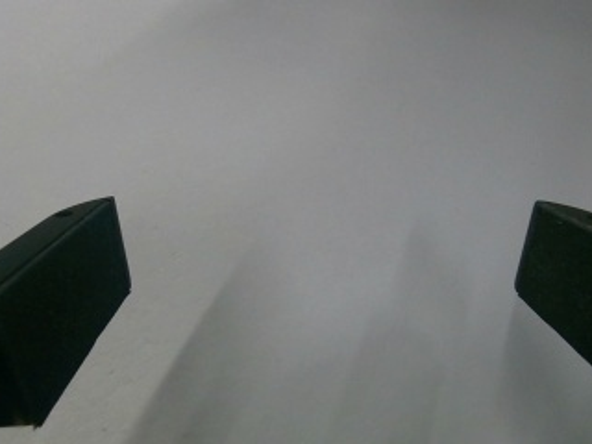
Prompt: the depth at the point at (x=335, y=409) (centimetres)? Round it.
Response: Depth: 11 cm.

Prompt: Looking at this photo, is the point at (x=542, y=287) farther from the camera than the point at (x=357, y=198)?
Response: no

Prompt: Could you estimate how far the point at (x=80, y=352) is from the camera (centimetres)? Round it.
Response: The depth is 8 cm.

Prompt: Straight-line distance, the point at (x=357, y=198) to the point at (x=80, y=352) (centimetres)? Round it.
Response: It's about 10 cm.

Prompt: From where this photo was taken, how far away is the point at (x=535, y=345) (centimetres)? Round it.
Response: 12 cm.

